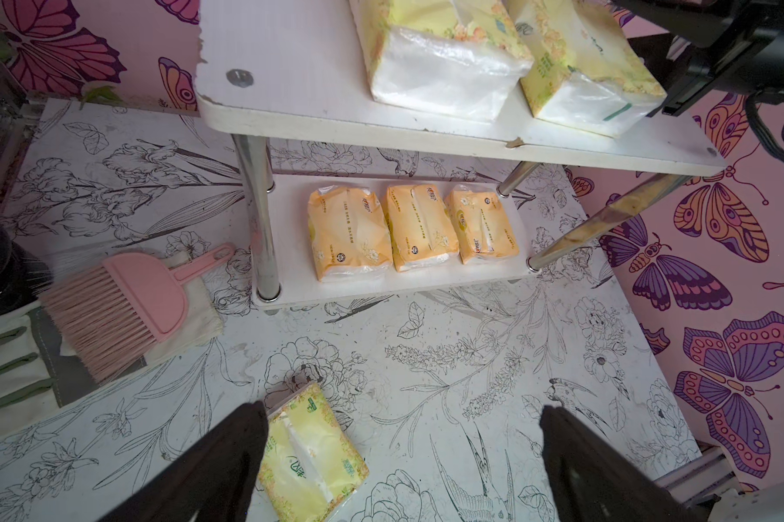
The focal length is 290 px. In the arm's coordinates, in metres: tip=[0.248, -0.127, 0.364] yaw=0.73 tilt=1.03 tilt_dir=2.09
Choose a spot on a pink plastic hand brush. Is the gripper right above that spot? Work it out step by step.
Pink plastic hand brush: at (131, 297)
Spot straight below the gripper: (317, 433)
Error right in the image ≈ -0.243 m
Error up in the image ≈ 0.137 m
Image right, in the arm's axes = (cos(yaw), sin(yaw)) = (cos(0.73), sin(0.73)) = (0.745, 0.667)
Image up, in the arm's axes = (-sin(yaw), cos(yaw)) = (-0.667, 0.745)
Move = error right × image right + error up × image up = -0.243 × (0.745, 0.667) + 0.137 × (-0.667, 0.745) = (-0.272, -0.060) m
New position = tip + move = (0.248, -0.127) + (-0.272, -0.060) = (-0.024, -0.187) m
Length of the move = √((-0.272)² + (-0.060)²) = 0.279 m
Lined up (within 0.02 m)? 0.279 ≥ 0.02, so no
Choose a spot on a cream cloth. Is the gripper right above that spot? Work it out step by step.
Cream cloth: at (200, 315)
Spot straight below the gripper: (317, 433)
Error right in the image ≈ -0.167 m
Error up in the image ≈ 0.128 m
Image right, in the arm's axes = (cos(yaw), sin(yaw)) = (cos(0.73), sin(0.73)) = (0.745, 0.667)
Image up, in the arm's axes = (-sin(yaw), cos(yaw)) = (-0.667, 0.745)
Move = error right × image right + error up × image up = -0.167 × (0.745, 0.667) + 0.128 × (-0.667, 0.745) = (-0.210, -0.016) m
New position = tip + move = (0.248, -0.127) + (-0.210, -0.016) = (0.038, -0.143) m
Length of the move = √((-0.210)² + (-0.016)²) = 0.211 m
Lined up (within 0.02 m)? 0.211 ≥ 0.02, so no
